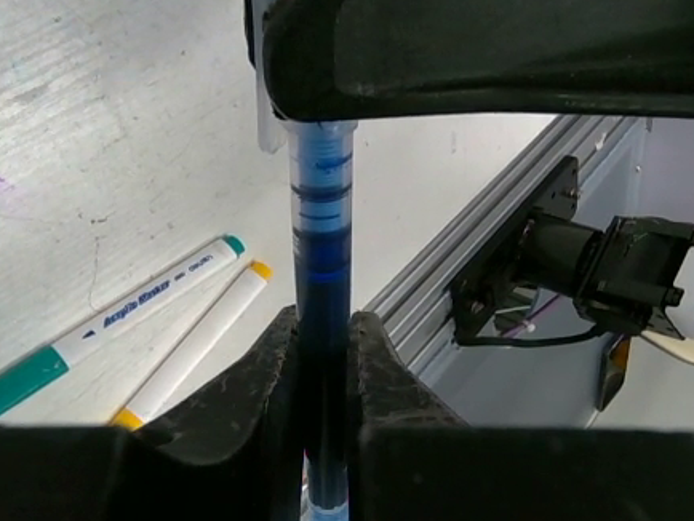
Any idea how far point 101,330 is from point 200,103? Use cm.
It's about 10.2 cm.

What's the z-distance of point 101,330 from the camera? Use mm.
Its depth is about 252 mm.

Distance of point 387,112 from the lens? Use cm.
Point 387,112 sits about 8.3 cm away.

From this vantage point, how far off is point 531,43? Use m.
I'd say 0.081 m.

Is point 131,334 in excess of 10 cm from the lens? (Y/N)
Y

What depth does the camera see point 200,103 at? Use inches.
Close to 10.4 in.

